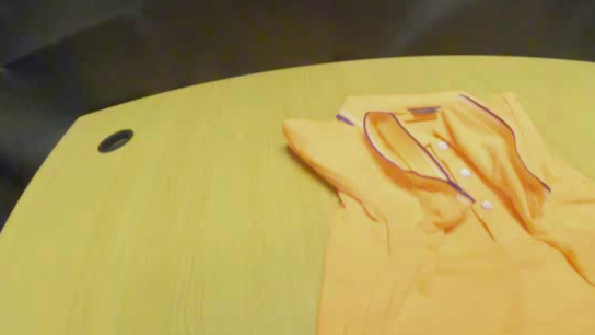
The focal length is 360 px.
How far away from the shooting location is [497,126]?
288 mm

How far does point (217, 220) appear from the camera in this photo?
0.295 m

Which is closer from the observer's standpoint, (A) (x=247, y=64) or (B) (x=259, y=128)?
(B) (x=259, y=128)

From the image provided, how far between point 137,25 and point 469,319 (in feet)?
2.003

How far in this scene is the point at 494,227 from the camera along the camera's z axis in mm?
233

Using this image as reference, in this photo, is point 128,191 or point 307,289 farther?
point 128,191

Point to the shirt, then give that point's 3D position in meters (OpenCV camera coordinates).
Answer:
(485, 289), at (0.122, 0.089, 0.192)

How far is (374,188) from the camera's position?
290 millimetres

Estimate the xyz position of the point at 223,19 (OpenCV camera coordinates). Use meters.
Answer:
(-0.124, -0.267, 0.504)

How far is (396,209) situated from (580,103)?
407 millimetres

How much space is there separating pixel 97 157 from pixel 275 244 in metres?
0.325

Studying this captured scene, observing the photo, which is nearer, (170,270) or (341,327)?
(341,327)

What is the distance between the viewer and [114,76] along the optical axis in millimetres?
536

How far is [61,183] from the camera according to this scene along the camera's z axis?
0.397 metres

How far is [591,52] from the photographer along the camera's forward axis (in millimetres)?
530

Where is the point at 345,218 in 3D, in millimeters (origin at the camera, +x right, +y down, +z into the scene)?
(37, 46, 272)

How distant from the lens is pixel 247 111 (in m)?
0.464

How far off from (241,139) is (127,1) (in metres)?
0.349
